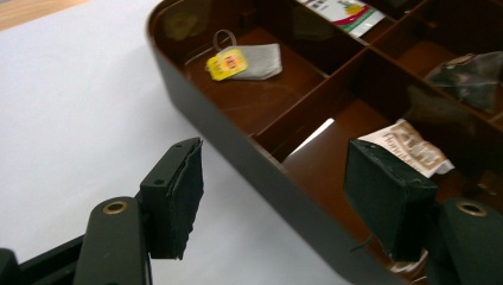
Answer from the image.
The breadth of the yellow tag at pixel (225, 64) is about 3.2 centimeters.
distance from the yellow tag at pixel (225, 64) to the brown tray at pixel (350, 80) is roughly 10.7 centimeters
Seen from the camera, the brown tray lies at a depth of 21.0 centimeters.
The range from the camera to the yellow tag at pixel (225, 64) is 22.9 centimeters.
